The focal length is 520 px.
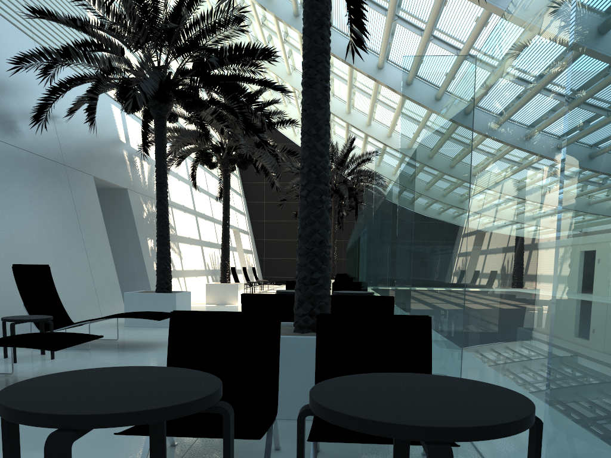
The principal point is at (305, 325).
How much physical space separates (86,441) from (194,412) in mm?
2281

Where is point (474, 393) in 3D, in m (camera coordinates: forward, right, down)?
(1.66, 0.54, 0.22)

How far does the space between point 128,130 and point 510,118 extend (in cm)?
1434

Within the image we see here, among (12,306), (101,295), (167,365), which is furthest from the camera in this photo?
(101,295)

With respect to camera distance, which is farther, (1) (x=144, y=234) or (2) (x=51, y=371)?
(1) (x=144, y=234)

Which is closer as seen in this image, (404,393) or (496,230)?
(404,393)

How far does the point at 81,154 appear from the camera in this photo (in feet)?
38.3

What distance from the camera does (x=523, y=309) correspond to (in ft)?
8.49

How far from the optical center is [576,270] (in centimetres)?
99

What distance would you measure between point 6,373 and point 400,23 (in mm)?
11568

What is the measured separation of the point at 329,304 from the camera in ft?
14.4

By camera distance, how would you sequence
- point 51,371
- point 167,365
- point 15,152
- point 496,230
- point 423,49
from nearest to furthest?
point 496,230 → point 167,365 → point 51,371 → point 15,152 → point 423,49

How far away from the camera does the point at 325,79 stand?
4.22 metres

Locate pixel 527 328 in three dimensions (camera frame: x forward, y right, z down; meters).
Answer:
(2.53, 1.08, 0.02)

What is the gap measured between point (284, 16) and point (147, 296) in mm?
10320

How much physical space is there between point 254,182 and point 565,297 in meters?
34.8

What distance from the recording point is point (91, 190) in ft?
38.8

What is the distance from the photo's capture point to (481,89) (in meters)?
3.47

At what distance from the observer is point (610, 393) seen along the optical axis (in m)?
1.01

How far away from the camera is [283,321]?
5.65 meters

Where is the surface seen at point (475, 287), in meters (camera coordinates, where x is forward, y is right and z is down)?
(3.50, 1.14, -0.26)

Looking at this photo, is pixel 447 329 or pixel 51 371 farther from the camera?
pixel 51 371

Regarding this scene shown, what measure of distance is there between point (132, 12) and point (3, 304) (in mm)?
4913
